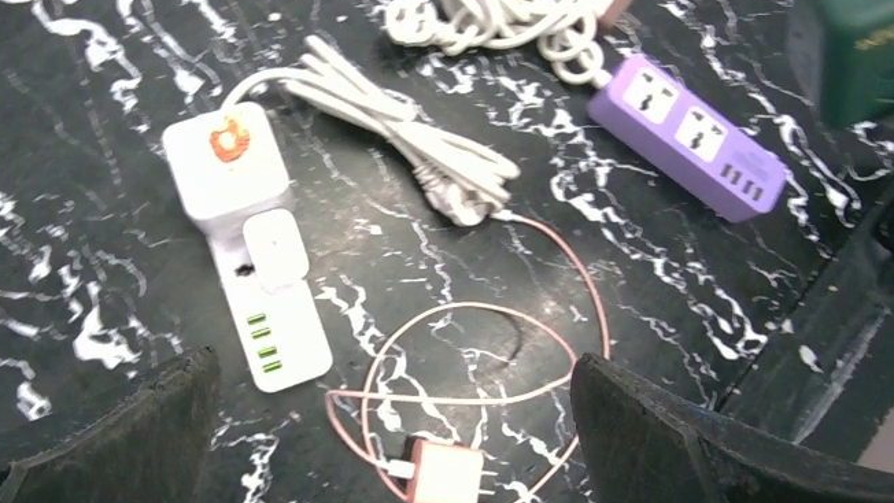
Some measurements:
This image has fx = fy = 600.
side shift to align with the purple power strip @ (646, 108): 18.5 cm to the right
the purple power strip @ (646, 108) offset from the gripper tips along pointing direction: 30.9 cm
